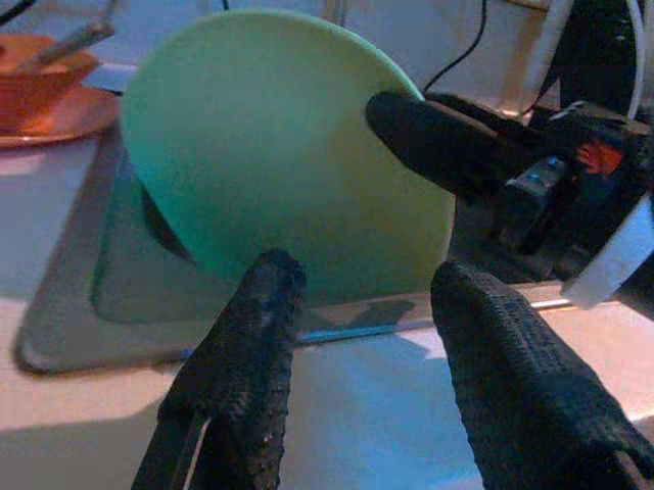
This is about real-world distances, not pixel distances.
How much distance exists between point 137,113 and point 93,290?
8.7cm

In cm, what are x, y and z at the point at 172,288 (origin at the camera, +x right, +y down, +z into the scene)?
(-8.0, 1.9, 20.7)

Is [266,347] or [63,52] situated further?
[63,52]

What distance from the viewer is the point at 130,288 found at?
0.659 feet

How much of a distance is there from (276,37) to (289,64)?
11 millimetres

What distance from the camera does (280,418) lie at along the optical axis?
67 mm

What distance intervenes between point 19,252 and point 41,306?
51 millimetres

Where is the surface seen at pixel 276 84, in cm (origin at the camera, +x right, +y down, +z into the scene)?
(-2.3, -7.0, 17.2)

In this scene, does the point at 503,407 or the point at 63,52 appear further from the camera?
the point at 63,52

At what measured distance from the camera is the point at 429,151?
0.16 m

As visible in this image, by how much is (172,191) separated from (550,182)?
0.17 meters

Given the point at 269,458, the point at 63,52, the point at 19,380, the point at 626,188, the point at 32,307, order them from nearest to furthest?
1. the point at 269,458
2. the point at 626,188
3. the point at 19,380
4. the point at 32,307
5. the point at 63,52

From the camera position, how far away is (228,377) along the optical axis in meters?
0.06

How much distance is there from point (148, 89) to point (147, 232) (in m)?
0.09

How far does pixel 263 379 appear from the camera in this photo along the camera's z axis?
6.3 centimetres

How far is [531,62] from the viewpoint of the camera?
59.1cm

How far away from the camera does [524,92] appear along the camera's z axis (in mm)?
613

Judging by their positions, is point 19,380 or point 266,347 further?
point 19,380

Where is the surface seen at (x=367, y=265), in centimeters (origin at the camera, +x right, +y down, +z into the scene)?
(1.7, 0.8, 20.1)

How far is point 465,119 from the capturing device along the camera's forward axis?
154 mm

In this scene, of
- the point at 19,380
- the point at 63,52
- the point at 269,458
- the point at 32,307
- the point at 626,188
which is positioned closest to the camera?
the point at 269,458

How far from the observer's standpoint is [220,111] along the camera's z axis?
0.18 meters

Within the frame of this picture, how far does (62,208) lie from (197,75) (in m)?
0.14
